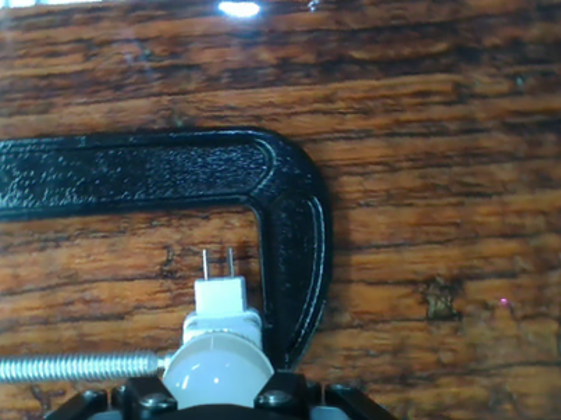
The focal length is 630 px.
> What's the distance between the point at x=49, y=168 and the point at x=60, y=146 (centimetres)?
~1.4 cm
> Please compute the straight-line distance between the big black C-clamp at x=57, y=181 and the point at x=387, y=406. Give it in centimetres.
~22.4 cm
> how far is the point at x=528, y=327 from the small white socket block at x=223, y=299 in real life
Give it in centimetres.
~17.0 cm
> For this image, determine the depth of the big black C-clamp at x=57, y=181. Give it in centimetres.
~34.1 cm
